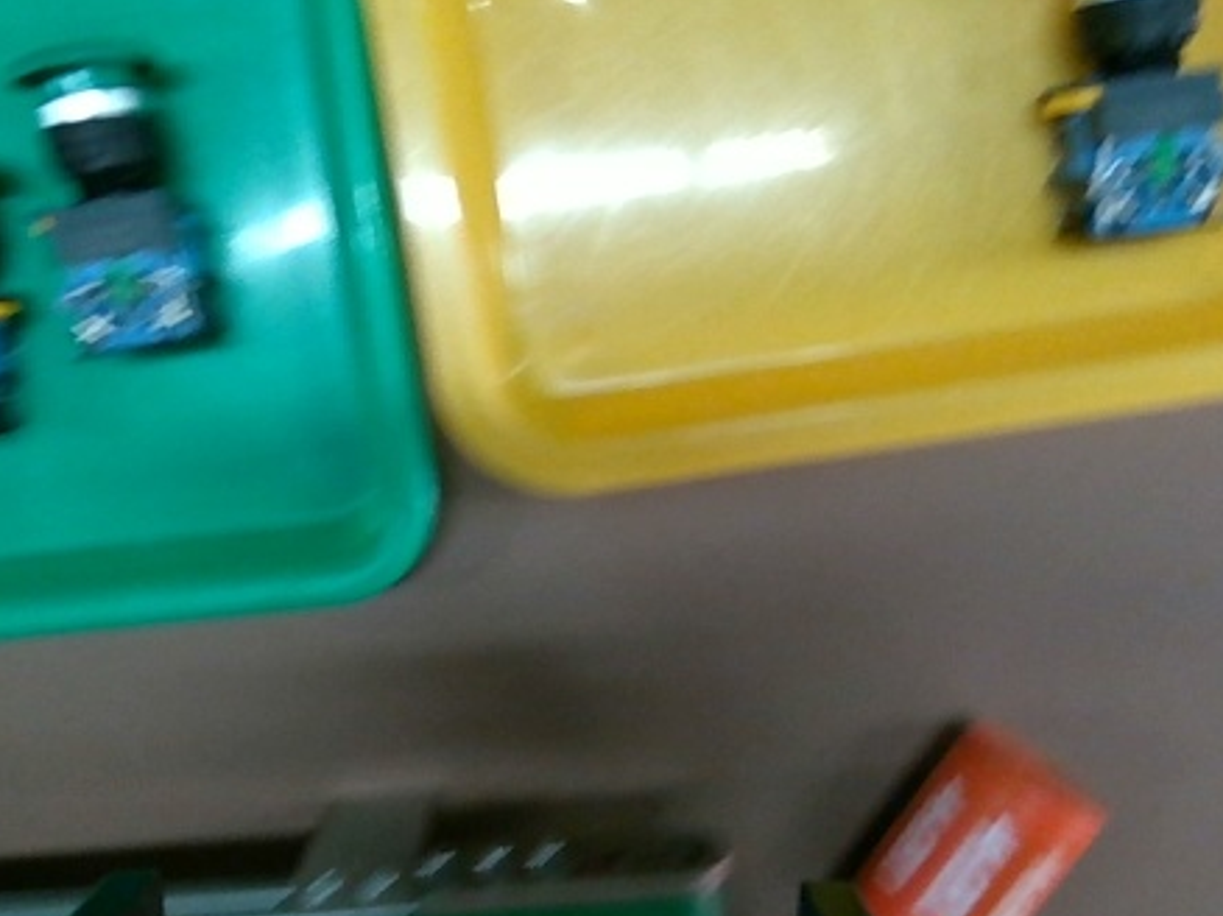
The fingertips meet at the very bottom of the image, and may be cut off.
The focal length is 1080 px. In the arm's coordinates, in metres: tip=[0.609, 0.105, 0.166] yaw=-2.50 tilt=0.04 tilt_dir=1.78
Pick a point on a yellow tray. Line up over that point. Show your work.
Yellow tray: pixel (719, 141)
Where the gripper would land: (532, 625)
Gap right in the picture ≈ 0.055 m
Gap up in the picture ≈ 0.141 m
Picture right, in the arm's axes = (cos(yaw), sin(yaw)) = (cos(-2.50), sin(-2.50)) = (-0.801, -0.598)
Picture up, in the arm's axes = (-sin(yaw), cos(yaw)) = (0.598, -0.801)
Move = gap right × picture right + gap up × picture up = 0.055 × (-0.801, -0.598) + 0.141 × (0.598, -0.801) = (0.040, -0.146) m
New position = tip + move = (0.609, 0.105) + (0.040, -0.146) = (0.649, -0.041) m
Distance to move = √(0.040² + (-0.146)²) = 0.151 m
Lined up before moving (within 0.02 m)? 0.151 ≥ 0.02, so no
